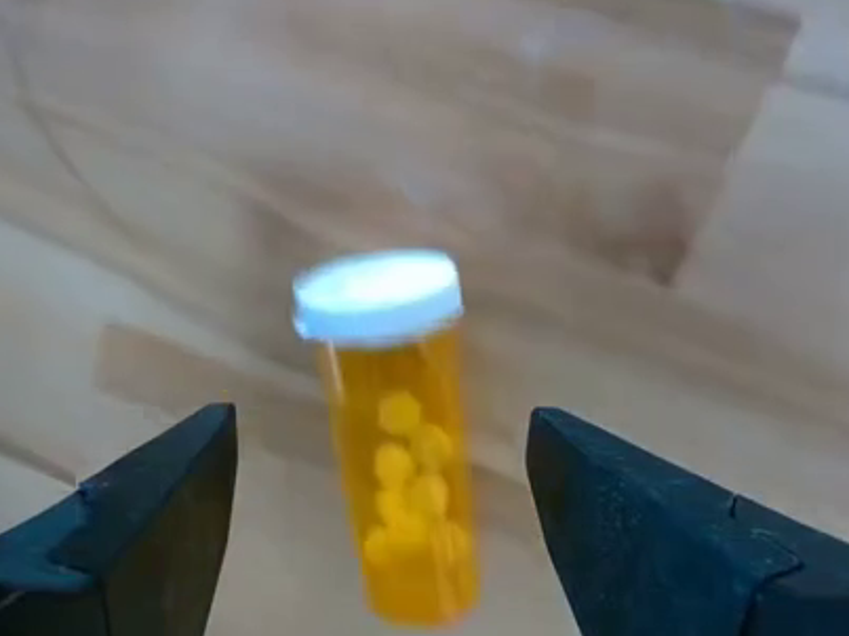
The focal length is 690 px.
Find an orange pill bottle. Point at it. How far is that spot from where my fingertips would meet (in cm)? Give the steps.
Where the fingertips would meet: at (396, 438), depth ~ 11.0 cm
Orange pill bottle: at (378, 300), depth ~ 11.1 cm
Ahead = object depth - fingertip depth = 11.1 - 11.0 = 0.1 cm
Right of the fingertips ~ -0.3 cm
Down from the fingertips ~ -2.2 cm
Total distance = sqrt(ahead**2 + right**2 + down**2) = sqrt(0.1**2 + (-0.3)**2 + (-2.2)**2) = 2.2 cm
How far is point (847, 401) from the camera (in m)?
0.116
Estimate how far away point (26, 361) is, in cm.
15.9
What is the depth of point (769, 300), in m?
0.115
